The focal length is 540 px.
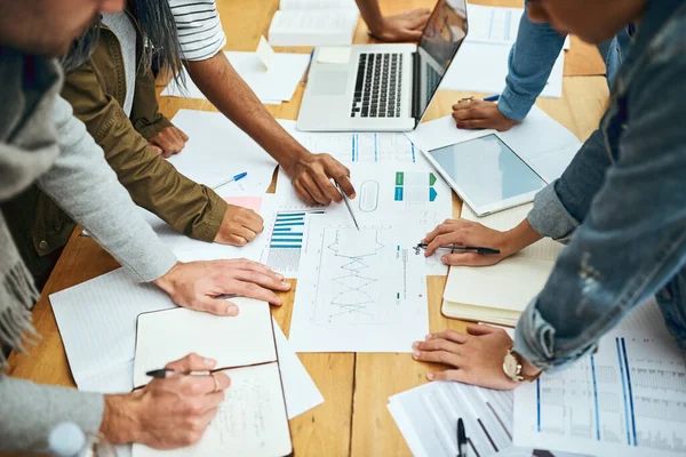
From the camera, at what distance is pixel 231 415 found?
729 mm

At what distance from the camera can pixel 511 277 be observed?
88 centimetres

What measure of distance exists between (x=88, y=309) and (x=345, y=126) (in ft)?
2.15

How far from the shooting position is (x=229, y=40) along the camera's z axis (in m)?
1.52

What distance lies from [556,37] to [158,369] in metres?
0.96

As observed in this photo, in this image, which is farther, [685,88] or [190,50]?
[190,50]

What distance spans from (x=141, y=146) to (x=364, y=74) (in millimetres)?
634

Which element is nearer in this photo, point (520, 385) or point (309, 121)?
point (520, 385)

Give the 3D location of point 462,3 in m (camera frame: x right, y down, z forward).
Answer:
(0.25, -0.48, 1.13)

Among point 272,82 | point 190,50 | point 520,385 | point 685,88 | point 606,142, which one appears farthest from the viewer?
point 272,82

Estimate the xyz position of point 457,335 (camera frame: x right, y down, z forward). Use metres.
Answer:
(0.17, 0.16, 0.80)

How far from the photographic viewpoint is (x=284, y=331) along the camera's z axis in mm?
839

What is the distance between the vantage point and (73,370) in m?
0.81

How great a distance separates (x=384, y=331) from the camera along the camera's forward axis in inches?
32.6

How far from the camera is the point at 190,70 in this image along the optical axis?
1133mm

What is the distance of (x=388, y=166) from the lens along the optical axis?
1119mm

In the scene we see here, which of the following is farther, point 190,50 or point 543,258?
point 190,50

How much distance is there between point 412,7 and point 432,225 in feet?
2.96

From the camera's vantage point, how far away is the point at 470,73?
1.36 metres

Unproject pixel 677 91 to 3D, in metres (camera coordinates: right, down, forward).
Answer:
(0.28, -0.11, 0.45)

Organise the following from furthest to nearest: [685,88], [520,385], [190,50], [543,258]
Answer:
[190,50] → [543,258] → [520,385] → [685,88]

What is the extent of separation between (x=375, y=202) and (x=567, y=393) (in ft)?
1.56

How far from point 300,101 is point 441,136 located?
367mm
